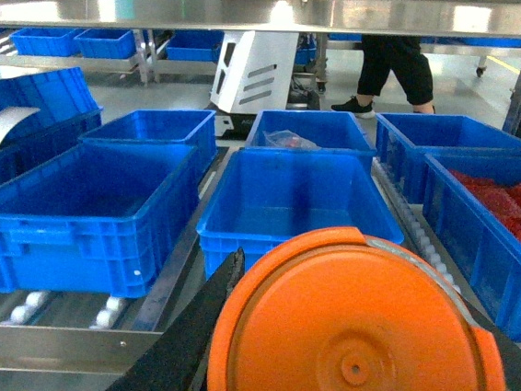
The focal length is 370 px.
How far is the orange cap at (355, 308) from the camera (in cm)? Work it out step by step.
True size: about 4.3 cm
Endpoints: (223, 308), (468, 308)
Size in the image = 468 - 223 = 245 px
Depth = focal length * true size / size in the image = 370 * 4.3 / 245 = 6.5 cm
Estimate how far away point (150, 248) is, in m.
0.656
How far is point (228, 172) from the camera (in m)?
0.809
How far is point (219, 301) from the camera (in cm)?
6.8
